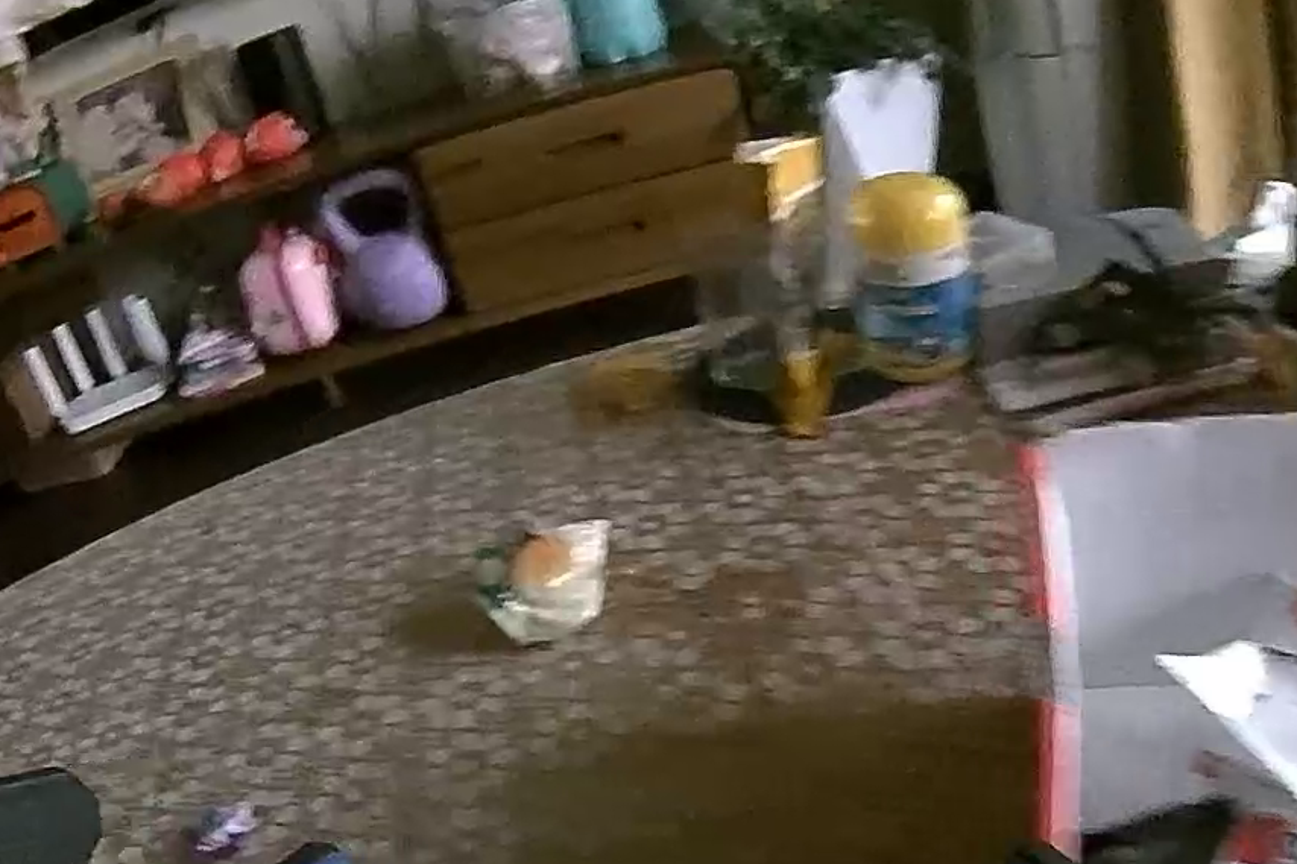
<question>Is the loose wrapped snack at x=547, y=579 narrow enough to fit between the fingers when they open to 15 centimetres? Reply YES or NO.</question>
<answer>YES</answer>
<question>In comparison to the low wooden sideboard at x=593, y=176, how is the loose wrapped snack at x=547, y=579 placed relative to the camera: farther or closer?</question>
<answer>closer</answer>
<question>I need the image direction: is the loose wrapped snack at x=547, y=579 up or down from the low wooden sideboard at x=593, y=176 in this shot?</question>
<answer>down</answer>
